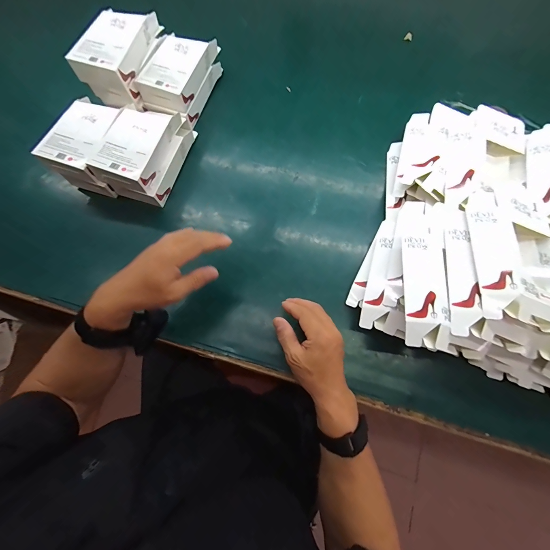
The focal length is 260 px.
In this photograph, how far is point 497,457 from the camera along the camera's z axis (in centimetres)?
122.2

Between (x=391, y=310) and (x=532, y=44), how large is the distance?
69.3 centimetres

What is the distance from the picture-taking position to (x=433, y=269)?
360 millimetres

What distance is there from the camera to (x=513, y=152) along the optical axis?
0.452 metres

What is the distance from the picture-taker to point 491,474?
1.240 metres

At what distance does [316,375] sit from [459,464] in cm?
164.3

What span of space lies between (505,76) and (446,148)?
1.213 ft

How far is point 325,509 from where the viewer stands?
1.093 ft

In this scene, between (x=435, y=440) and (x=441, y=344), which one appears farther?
(x=435, y=440)

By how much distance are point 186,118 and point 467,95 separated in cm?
66.6

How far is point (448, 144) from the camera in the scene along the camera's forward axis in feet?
1.460

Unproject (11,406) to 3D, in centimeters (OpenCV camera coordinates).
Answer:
(-31.0, 15.5, 30.3)

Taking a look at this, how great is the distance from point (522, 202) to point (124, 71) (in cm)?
69.1

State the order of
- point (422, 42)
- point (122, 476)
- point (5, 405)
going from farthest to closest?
1. point (422, 42)
2. point (5, 405)
3. point (122, 476)

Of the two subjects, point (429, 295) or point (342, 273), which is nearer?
point (429, 295)

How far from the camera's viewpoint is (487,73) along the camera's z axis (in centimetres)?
60.0

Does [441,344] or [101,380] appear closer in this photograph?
[441,344]

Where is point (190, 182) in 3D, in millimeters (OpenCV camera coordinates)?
(-178, -194, 539)

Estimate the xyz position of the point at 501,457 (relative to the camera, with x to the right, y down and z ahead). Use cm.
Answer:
(106.8, 86.2, 121.5)

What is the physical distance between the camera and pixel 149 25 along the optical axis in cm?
48.8

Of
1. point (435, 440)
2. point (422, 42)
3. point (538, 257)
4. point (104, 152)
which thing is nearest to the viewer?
point (538, 257)

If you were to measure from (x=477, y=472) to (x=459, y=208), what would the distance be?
1576 mm

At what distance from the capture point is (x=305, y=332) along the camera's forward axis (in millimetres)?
341
